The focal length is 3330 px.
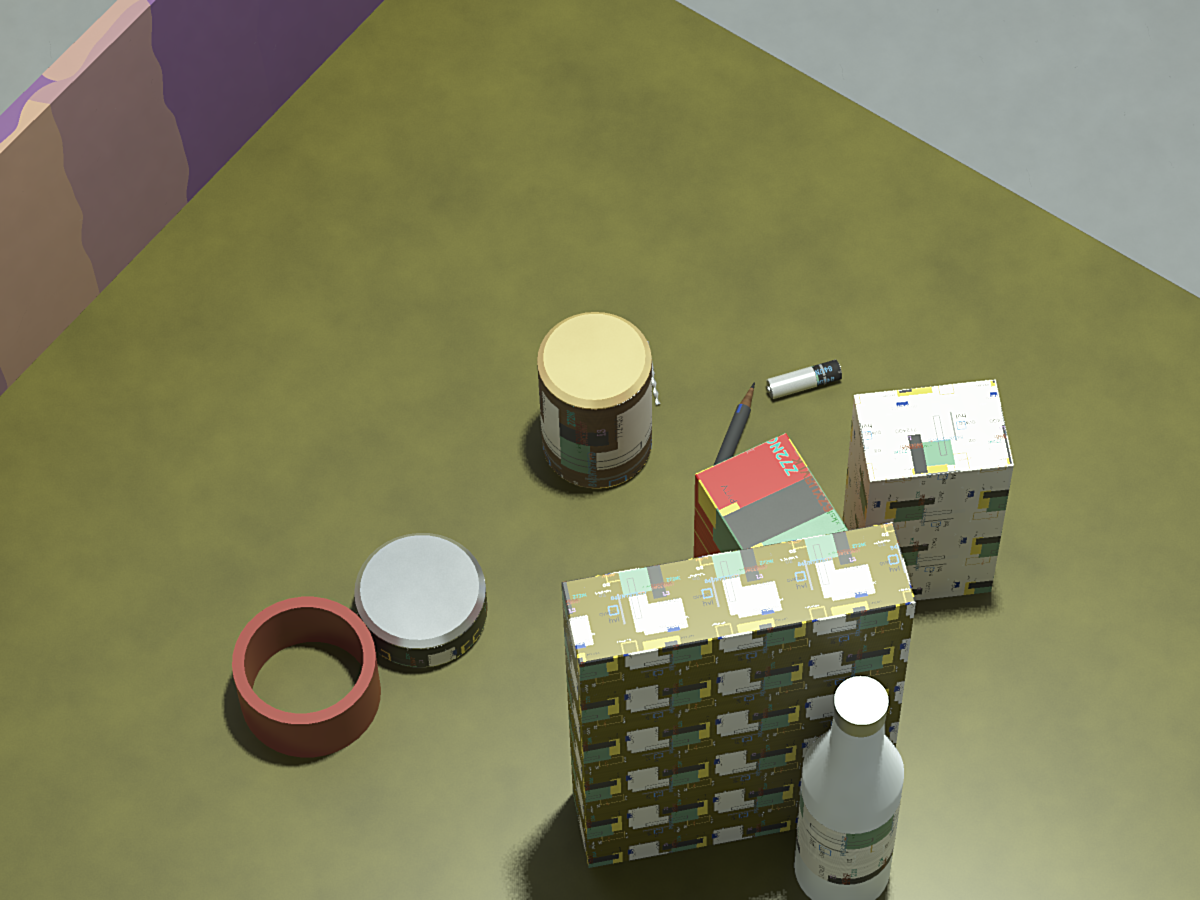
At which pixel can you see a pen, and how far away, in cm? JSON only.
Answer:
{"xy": [736, 427], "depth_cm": 223.8}

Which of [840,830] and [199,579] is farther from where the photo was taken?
[199,579]

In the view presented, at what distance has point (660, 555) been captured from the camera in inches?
86.60

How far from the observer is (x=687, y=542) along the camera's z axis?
2204mm

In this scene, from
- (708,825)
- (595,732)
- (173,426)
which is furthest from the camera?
(173,426)

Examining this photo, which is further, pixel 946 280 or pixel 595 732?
pixel 946 280

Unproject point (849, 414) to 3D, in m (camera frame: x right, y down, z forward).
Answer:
(0.169, -0.024, 2.253)

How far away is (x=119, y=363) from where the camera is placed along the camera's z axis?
2284mm

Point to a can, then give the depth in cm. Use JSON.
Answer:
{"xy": [595, 399], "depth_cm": 213.3}

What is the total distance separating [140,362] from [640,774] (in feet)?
1.705

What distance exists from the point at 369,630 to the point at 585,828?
20.5cm

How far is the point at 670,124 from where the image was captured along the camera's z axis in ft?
7.811

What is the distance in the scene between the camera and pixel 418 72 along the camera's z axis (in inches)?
94.81

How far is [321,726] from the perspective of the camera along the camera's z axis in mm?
2093

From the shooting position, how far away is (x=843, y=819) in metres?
1.954

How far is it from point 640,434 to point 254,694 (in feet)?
1.012

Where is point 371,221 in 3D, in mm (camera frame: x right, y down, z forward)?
(-161, -161, 2342)

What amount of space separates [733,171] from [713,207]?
0.034 m

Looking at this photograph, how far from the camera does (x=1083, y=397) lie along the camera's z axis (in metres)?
2.257
